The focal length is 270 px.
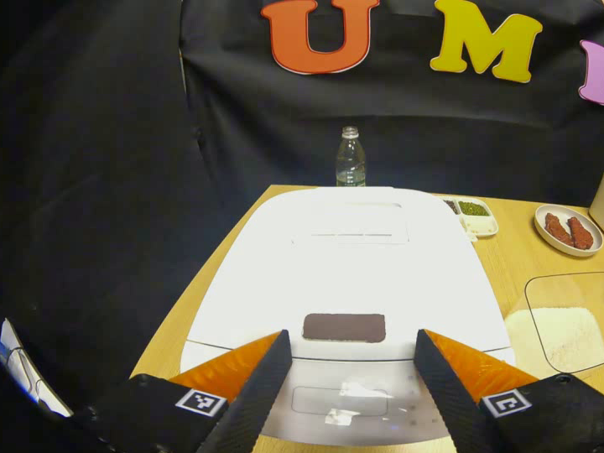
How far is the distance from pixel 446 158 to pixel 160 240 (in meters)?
0.885

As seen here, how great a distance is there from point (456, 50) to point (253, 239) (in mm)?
701

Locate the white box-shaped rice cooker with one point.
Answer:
(348, 271)

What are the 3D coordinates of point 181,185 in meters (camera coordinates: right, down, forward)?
(-0.370, -0.134, 0.748)

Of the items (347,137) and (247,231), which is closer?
(247,231)

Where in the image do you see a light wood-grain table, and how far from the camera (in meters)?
(541, 263), 0.345 meters

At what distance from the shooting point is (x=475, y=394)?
2.62 inches

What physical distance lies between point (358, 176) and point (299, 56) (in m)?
0.438

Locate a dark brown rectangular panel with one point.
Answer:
[344, 326]

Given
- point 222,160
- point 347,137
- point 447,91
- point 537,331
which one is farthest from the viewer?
point 222,160

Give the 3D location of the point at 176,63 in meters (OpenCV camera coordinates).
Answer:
(-0.401, -0.517, 0.575)

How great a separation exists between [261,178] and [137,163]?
0.396m

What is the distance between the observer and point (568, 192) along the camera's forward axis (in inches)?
22.34

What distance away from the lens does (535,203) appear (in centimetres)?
51.6

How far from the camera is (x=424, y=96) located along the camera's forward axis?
0.575 metres

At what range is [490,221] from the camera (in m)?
0.456

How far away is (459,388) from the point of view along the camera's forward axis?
75 mm

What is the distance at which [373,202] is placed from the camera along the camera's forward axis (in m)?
0.302

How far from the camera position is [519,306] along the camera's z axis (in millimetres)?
280

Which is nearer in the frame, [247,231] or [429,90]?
[247,231]
